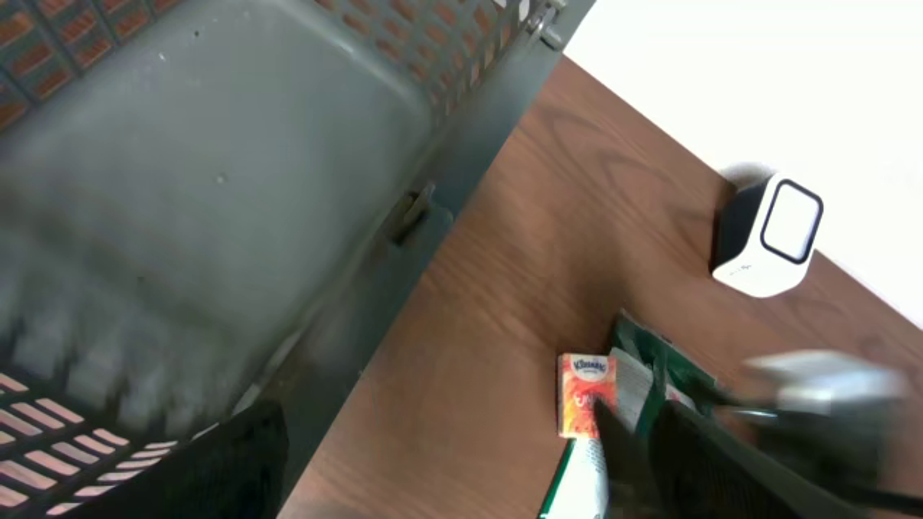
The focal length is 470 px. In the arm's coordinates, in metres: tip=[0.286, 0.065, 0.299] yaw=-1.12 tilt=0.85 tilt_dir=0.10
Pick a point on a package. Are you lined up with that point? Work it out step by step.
Package: pixel (584, 369)
Spot straight below the gripper: (322, 419)
Error right in the image ≈ 0.225 m
Error up in the image ≈ 0.045 m
Image right, in the arm's axes = (cos(yaw), sin(yaw)) = (cos(-1.12), sin(-1.12)) = (0.436, -0.900)
Image up, in the arm's axes = (-sin(yaw), cos(yaw)) = (0.900, 0.436)
Move = error right × image right + error up × image up = 0.225 × (0.436, -0.900) + 0.045 × (0.900, 0.436) = (0.139, -0.183) m
New position = tip + move = (0.286, 0.065) + (0.139, -0.183) = (0.425, -0.118) m
Length of the move = √(0.139² + (-0.183)²) = 0.230 m
Lined up (within 0.02 m)? 0.230 ≥ 0.02, so no
